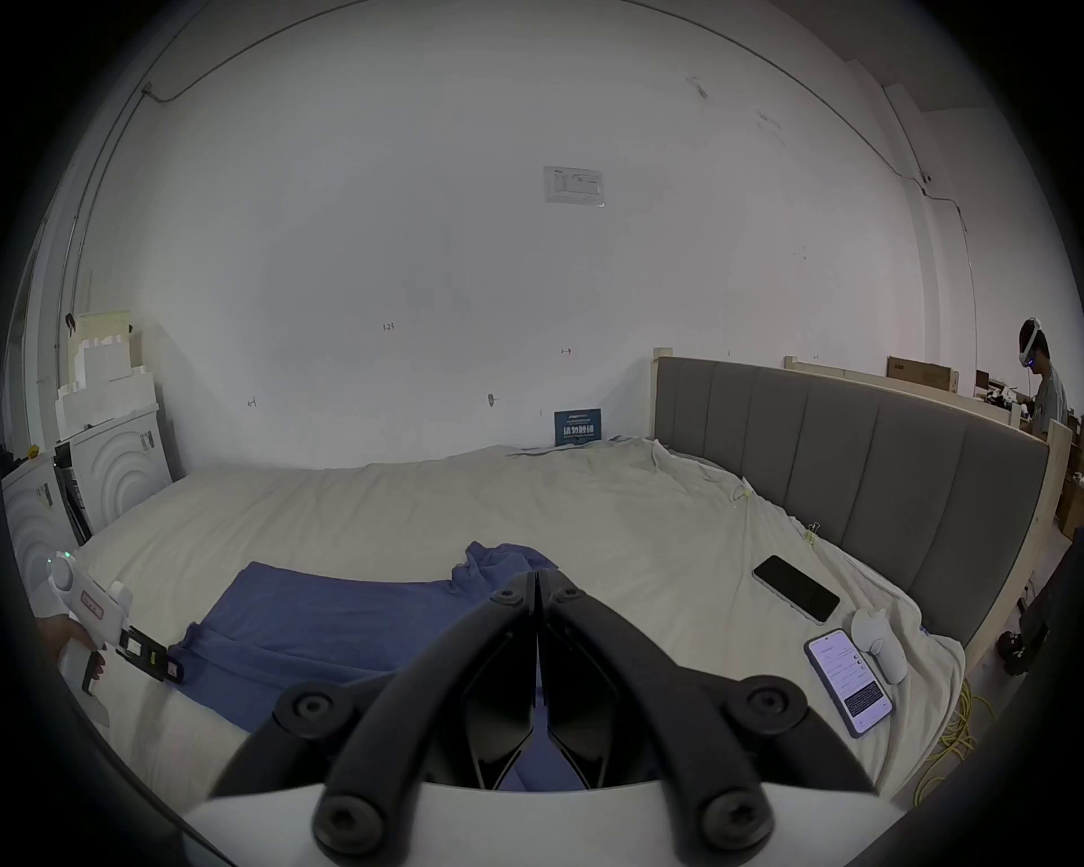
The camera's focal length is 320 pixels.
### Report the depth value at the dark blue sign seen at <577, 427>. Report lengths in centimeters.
Around 117.4 centimetres

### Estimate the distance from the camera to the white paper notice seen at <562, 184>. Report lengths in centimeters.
Around 93.3 centimetres

